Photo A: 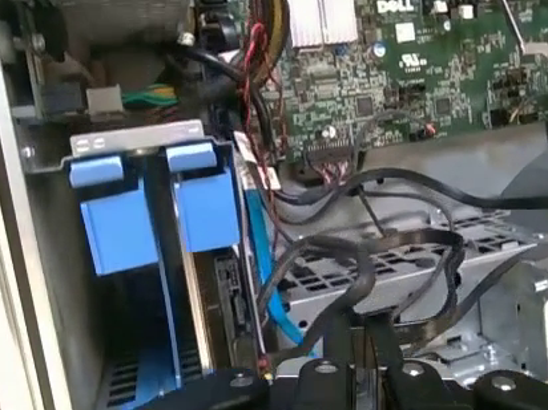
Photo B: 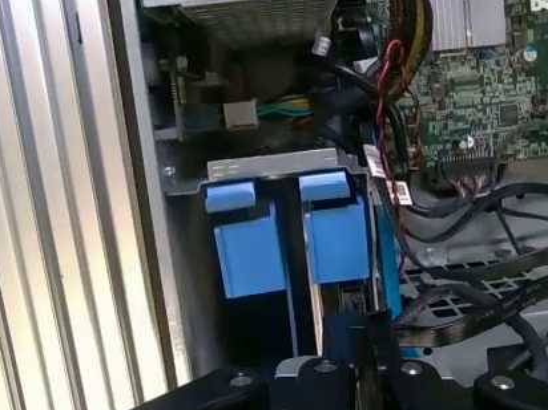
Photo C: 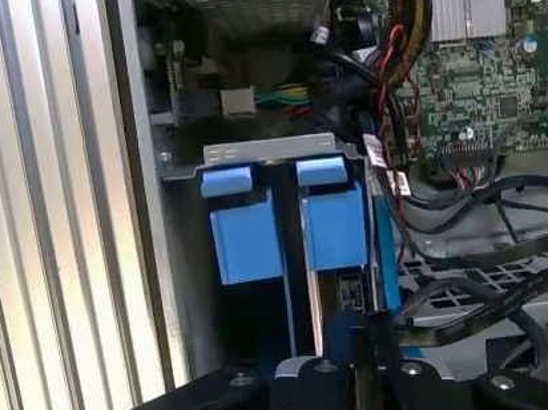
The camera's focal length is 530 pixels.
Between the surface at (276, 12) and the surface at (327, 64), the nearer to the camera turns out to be the surface at (276, 12).
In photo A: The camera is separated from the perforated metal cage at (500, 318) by 268 millimeters.
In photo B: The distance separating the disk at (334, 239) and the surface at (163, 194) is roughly 59 millimeters.
